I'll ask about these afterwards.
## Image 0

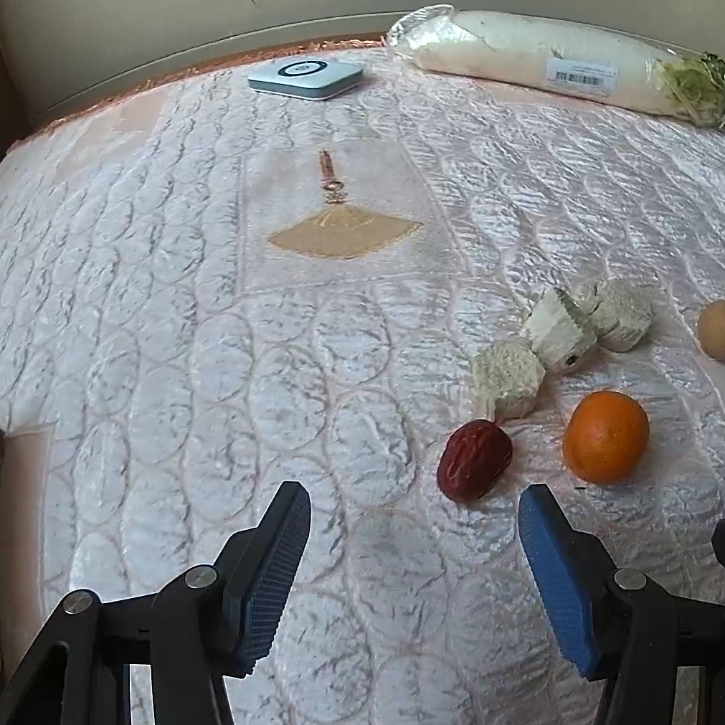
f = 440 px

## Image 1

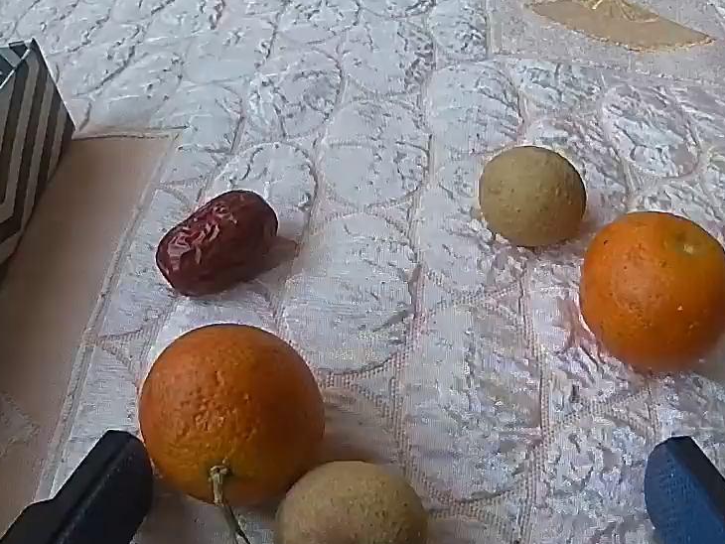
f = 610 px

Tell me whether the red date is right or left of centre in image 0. Right.
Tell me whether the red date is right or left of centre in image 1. Left.
